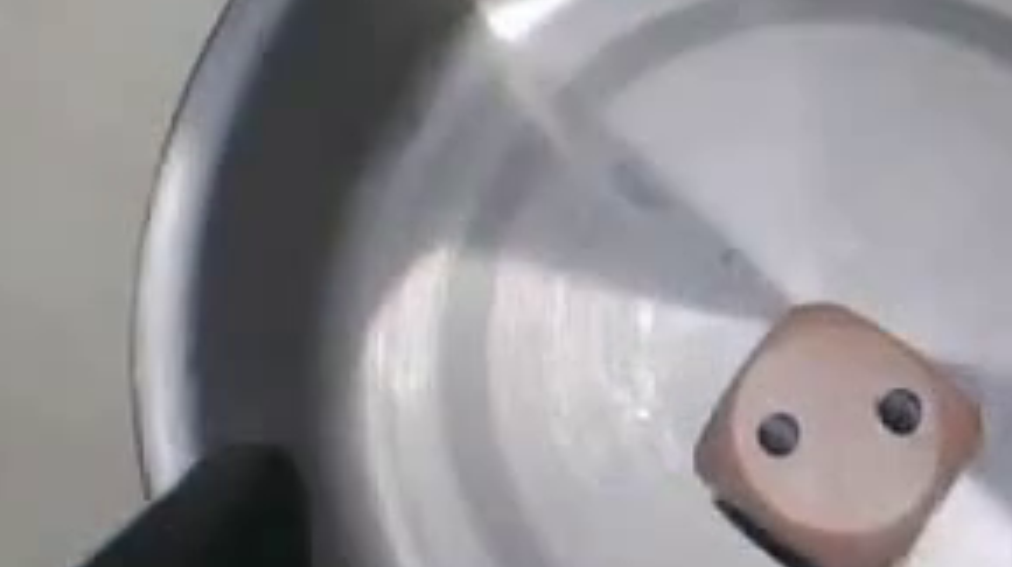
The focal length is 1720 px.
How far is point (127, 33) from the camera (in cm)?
28.5
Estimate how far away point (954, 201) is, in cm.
25.4
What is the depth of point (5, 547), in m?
0.258
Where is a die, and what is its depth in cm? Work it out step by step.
Location: (835, 439)
Edge pixels: (768, 548), (904, 344)
Size in pixels = √((904 − 768)² + (548 − 344)²) = 245 px
Physical size ≈ 3.1 cm
Depth = focal length × physical size ÷ size in pixels = 1720 × 3.1 ÷ 245 = 21.8 cm
